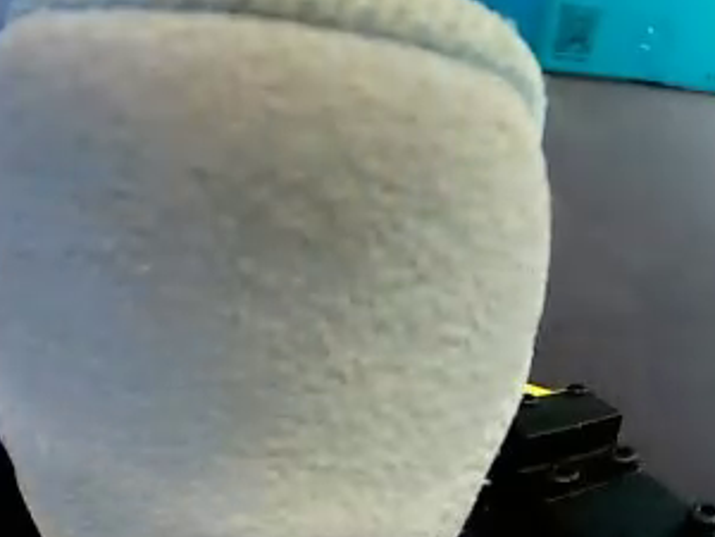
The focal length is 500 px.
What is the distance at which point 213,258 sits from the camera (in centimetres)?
4.0

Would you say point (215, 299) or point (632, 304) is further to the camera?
point (632, 304)

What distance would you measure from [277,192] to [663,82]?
0.509 meters

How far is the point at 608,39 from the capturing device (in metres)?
0.364

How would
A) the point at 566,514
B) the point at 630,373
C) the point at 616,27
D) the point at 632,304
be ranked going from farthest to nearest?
the point at 616,27
the point at 632,304
the point at 630,373
the point at 566,514

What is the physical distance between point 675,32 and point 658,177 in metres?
0.224

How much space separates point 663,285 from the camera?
196 millimetres

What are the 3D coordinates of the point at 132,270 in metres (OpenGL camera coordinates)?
(-0.019, -0.001, -0.039)

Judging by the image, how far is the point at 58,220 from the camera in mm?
38

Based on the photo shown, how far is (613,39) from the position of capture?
0.365 metres

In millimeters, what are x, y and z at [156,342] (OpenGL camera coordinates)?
(-17, -7, -41)

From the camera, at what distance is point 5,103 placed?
3.4cm

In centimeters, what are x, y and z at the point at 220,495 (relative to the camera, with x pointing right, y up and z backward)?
(-1.3, -2.4, -4.6)

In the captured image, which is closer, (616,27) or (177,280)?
(177,280)

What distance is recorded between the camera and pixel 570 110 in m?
0.325

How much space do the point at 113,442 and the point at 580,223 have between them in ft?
0.737

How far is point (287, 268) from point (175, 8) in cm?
2.4

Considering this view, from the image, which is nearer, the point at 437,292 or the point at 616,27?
the point at 437,292

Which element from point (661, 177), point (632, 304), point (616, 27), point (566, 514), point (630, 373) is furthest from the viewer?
point (616, 27)

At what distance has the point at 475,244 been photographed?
0.046m

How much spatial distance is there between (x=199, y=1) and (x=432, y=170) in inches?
0.98

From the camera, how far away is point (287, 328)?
0.141 ft
